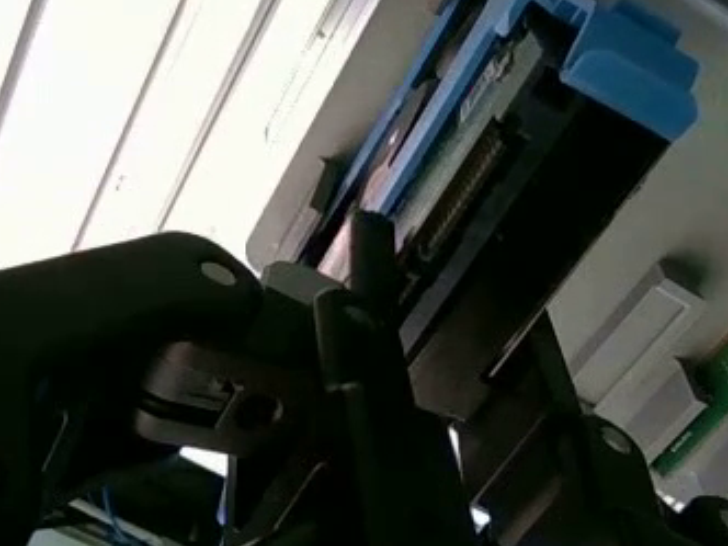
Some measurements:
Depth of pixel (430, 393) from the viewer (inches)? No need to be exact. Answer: It's roughly 5 inches from the lens.
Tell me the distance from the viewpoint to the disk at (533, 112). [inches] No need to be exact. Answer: Maybe 5 inches.
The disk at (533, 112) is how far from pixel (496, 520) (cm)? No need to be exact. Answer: It comes to 6 centimeters.
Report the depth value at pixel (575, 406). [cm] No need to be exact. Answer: The camera is 13 centimeters from pixel (575, 406).
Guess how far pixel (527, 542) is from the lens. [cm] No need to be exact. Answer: I'd estimate 12 centimeters.
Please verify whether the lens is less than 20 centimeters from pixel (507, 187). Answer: Yes.
